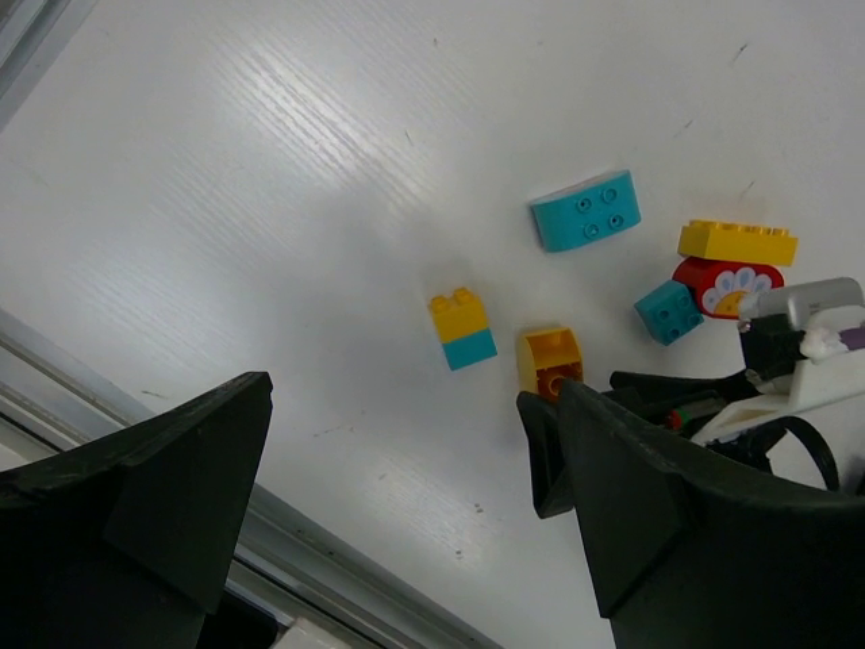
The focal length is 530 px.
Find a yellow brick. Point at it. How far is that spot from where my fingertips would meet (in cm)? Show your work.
Where the fingertips would meet: at (410, 388), depth ≈ 14.9 cm
Yellow brick: at (707, 239), depth ≈ 33.7 cm
Forward = object depth − fingertip depth = 33.7 − 14.9 = 18.8 cm
Right of the fingertips ≈ 18.2 cm
Down from the fingertips ≈ -7.4 cm
Distance = √(forward² + right² + down²) = √(18.8² + 18.2² + (-7.4)²) = 27.2 cm
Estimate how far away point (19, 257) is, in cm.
31.8
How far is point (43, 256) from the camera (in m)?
0.32
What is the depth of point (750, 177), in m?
0.36
